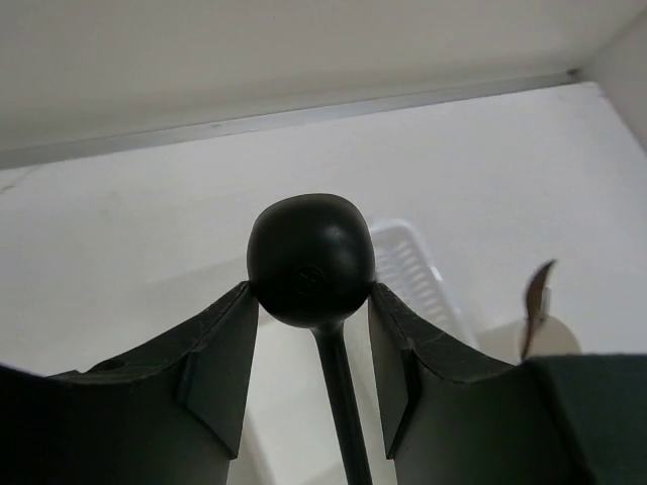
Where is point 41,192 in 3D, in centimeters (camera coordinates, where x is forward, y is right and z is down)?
(35.9, -26.1, -5.1)

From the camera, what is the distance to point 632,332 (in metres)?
0.50

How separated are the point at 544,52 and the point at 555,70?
0.311ft

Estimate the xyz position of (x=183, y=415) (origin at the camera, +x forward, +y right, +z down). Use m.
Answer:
(0.070, -0.026, 0.030)

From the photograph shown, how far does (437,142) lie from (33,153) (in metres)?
0.46

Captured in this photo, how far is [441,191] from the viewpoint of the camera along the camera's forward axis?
0.49 metres

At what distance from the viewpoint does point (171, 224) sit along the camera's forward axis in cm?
38.2

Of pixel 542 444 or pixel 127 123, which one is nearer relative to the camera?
pixel 542 444

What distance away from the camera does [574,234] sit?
0.53 meters

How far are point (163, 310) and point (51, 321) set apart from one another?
0.09 m

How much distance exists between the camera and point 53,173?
368 mm

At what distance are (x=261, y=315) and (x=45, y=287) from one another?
0.18m

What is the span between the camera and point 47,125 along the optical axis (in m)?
0.37

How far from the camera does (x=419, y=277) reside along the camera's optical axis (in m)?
0.41

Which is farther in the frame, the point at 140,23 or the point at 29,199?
the point at 29,199

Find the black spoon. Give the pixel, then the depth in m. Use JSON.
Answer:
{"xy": [310, 261], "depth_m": 0.125}

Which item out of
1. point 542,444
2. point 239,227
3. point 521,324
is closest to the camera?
point 542,444

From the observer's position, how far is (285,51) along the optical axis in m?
0.40
